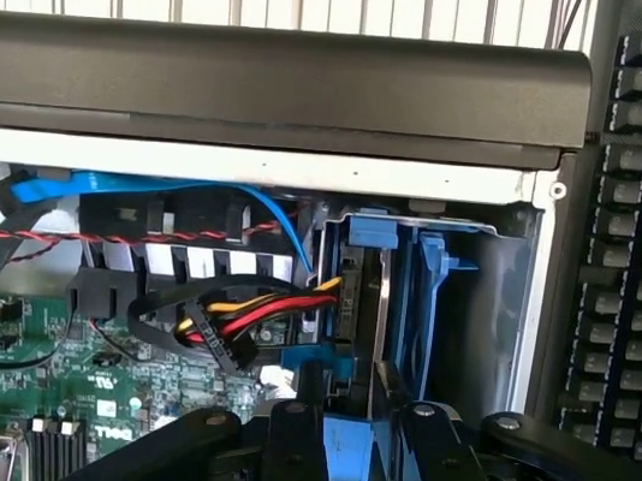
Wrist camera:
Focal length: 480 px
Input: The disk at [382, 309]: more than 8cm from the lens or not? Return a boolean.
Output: True
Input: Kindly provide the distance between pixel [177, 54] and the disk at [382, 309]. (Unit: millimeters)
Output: About 111mm.
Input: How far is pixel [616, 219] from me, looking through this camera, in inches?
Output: I'd say 11.0in.
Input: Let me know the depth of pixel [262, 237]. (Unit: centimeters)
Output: The depth is 21.9cm.
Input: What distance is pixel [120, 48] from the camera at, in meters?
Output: Around 0.144m.
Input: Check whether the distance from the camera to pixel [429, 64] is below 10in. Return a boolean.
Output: True
